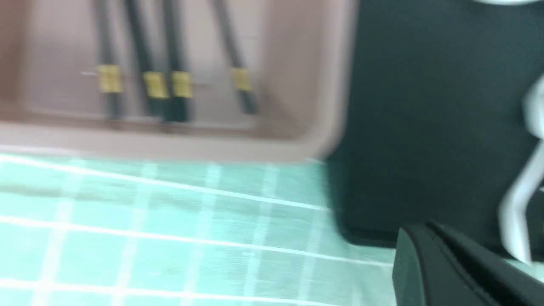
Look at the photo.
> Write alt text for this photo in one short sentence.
A blurry close view of a pinkish container holding dark sticks with yellow bands, beside a black item on a pale green checked surface.
> Next: the spot at (490, 102) or the spot at (62, 288), which is closer to the camera?
It looks like the spot at (62, 288) is nearer.
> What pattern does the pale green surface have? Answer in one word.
Checked
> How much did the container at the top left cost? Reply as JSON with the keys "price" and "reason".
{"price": null, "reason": "The cost can't be told from the photo."}
> What distance separates the pink container at (316, 84) from the spot at (62, 288) (cm)?
I'd say 22.1 cm.
